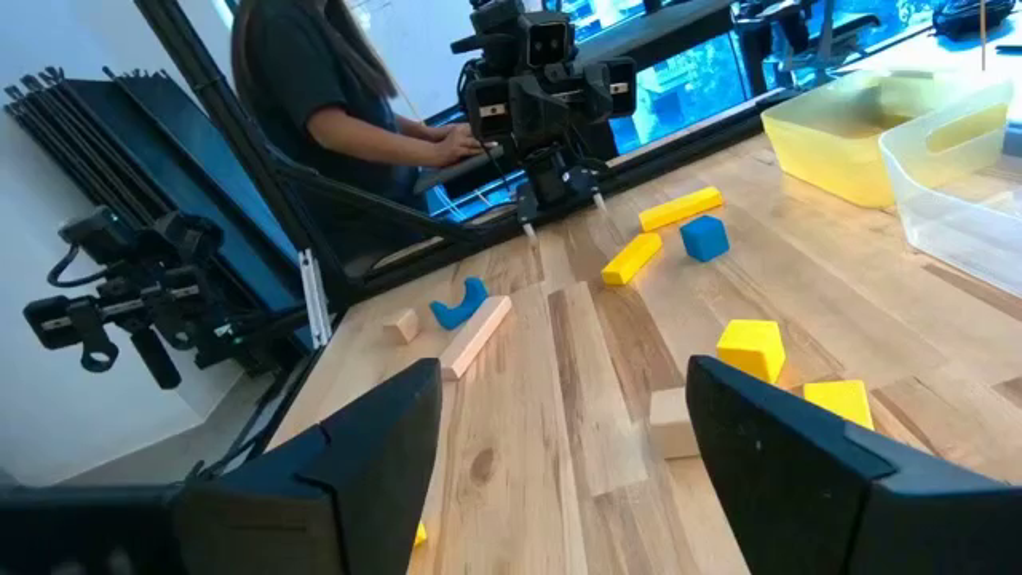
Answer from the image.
Q1. Compared with the plain tan block near (673, 433), does the blue cube near (705, 237) need the focus ring turned more toward minimum focus?
A1. No.

Q2. Suppose the plain tan block near (673, 433) gets towed away from the blue block near (452, 317). Which side of the plain tan block near (673, 433) is at the back, left or right?
A2. Left.

Q3. Which way does the blue block near (452, 317) slide in the picture if it's pulled toward the plain tan block near (673, 433), right or left?
A3. Right.

Q4. Which fits the blank to make this false, farther from or closer to: 'the plain tan block near (673, 433) is ___ the camera than the blue block near (452, 317)'?
A4. Farther from.

Q5. With y growing downward, would a filter keeping objects whose y is smaller than the y of the yellow block near (700, 200) keep the blue block near (452, 317)?
A5. No.

